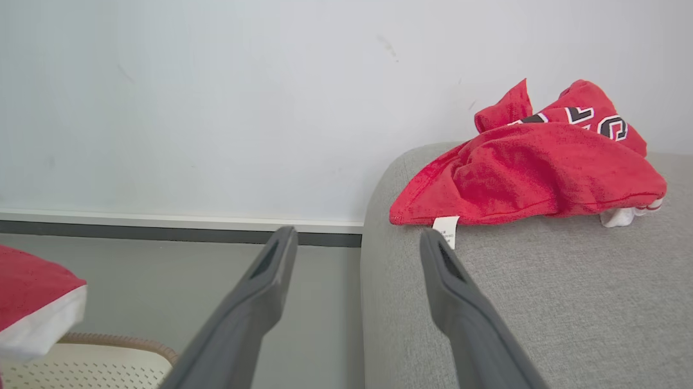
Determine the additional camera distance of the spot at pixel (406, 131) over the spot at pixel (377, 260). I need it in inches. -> ~9.0 inches.
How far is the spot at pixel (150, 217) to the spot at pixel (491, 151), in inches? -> ~27.4 inches.
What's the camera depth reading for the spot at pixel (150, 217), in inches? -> ~26.9 inches.
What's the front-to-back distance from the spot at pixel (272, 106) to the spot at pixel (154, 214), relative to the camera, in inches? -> ~5.0 inches.
